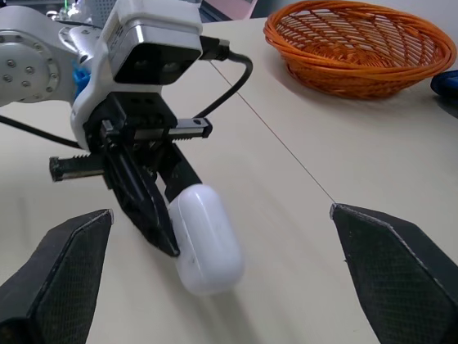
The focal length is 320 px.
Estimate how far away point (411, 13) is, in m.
0.573
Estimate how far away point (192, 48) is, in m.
0.161
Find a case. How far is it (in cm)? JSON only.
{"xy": [204, 237], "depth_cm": 15.0}
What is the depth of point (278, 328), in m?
0.246
